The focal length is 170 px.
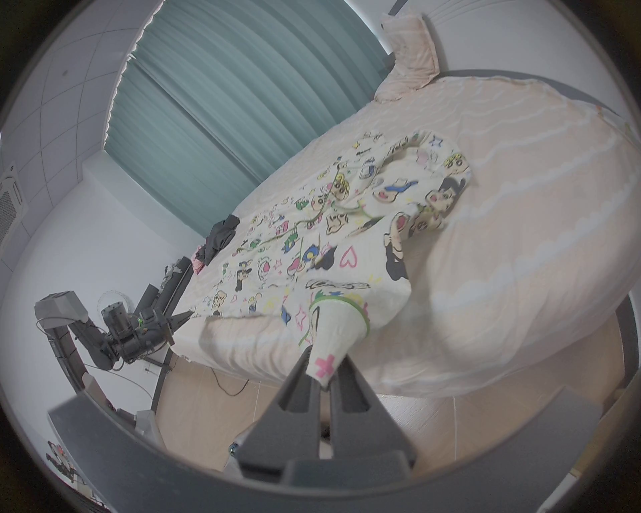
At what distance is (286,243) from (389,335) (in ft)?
0.841

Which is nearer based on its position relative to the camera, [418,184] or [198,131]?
[418,184]

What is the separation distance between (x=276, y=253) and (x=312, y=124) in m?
1.544

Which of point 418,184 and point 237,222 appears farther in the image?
point 237,222

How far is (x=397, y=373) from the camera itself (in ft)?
0.423

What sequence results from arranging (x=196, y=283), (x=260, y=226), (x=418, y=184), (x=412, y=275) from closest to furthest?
(x=412, y=275) < (x=418, y=184) < (x=260, y=226) < (x=196, y=283)

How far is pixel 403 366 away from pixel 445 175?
8.51 inches

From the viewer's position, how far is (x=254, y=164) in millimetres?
1635

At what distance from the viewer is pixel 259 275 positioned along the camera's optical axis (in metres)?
0.329

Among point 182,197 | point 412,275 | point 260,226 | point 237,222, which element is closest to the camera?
point 412,275

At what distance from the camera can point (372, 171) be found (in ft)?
0.893

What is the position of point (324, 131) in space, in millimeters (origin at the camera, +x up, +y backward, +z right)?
(1144, -1367, 38)

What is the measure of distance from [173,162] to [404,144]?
2.502m

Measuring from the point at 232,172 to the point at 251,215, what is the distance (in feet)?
4.462

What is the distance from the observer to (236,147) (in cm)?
149.1

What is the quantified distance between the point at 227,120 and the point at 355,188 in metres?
1.833

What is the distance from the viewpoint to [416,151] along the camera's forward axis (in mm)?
230

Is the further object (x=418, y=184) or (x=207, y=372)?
(x=207, y=372)

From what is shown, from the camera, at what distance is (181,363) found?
146.5 centimetres

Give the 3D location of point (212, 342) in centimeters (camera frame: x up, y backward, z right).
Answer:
(-19.7, -33.2, -24.8)

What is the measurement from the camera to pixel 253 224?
63.9cm

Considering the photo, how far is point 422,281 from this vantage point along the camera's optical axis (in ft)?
0.440

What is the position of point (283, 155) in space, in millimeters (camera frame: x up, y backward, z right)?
(1013, -1560, -363)
